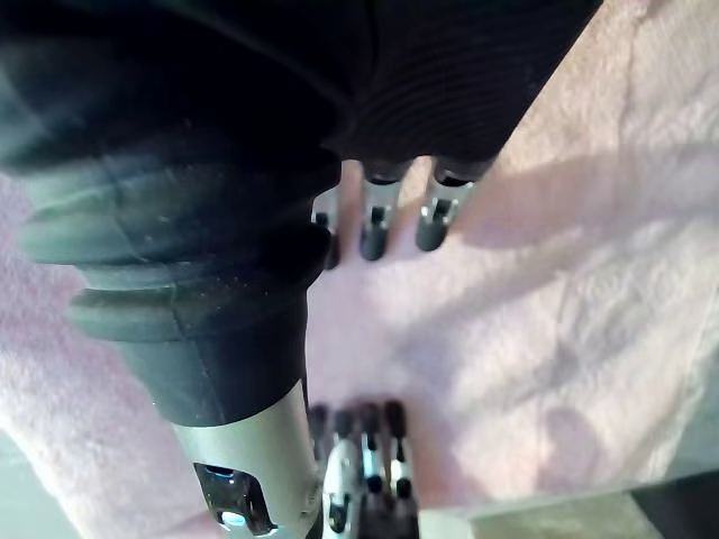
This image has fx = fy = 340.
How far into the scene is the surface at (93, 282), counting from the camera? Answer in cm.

6.1

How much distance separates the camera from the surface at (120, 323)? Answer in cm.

6.1

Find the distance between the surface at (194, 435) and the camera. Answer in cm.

8.2

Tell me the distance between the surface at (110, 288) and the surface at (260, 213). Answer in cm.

3.0

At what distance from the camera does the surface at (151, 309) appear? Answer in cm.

6.2

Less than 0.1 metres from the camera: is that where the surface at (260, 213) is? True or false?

True

